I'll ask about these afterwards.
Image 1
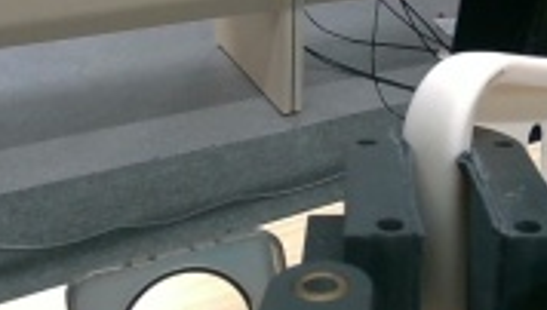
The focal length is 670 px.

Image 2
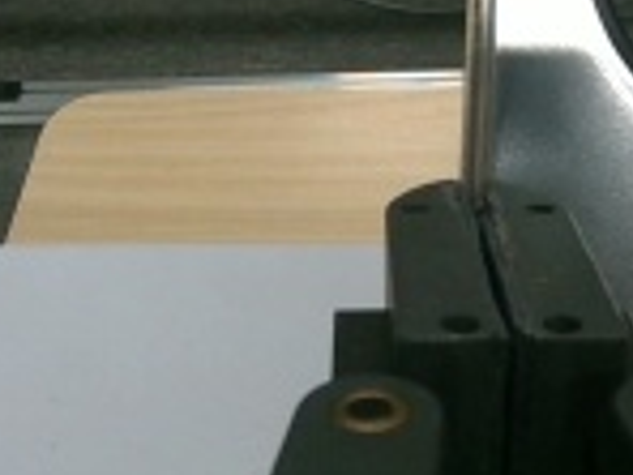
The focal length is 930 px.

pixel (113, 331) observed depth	1.0 feet.
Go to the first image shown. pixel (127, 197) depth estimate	5.3 feet.
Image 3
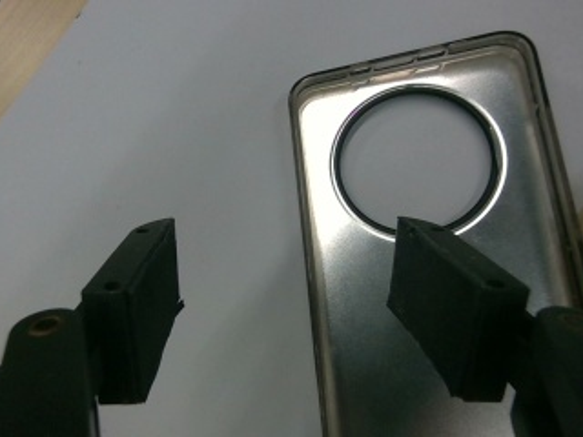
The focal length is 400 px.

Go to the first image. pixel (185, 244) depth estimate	4.9 feet.
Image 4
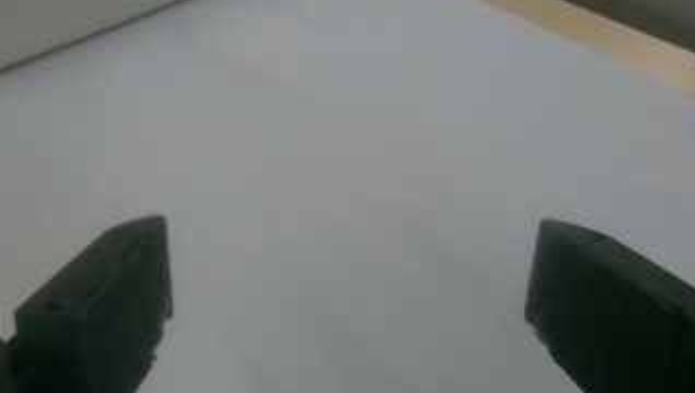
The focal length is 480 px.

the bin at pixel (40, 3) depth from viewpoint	1.0 feet.
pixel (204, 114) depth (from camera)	0.9 feet.
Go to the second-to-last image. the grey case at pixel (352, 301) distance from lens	0.5 feet.
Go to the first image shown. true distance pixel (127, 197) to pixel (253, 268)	4.6 feet.
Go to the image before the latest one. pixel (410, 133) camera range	0.5 feet.
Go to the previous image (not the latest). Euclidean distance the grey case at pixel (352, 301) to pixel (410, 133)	0.2 feet.
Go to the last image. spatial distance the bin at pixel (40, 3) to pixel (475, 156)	1.0 feet.
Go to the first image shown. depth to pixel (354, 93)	6.7 feet.
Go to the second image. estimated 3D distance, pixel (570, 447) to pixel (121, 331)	0.8 feet.
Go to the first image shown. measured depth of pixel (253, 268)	0.9 feet.
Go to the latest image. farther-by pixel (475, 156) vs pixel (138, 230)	0.6 feet.
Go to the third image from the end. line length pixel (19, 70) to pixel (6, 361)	3.8 feet.
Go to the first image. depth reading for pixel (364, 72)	7.1 feet.
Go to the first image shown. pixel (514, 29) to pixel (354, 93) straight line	2.0 feet.
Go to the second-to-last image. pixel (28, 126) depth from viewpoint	0.6 feet.
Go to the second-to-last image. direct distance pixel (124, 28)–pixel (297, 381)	0.6 feet.
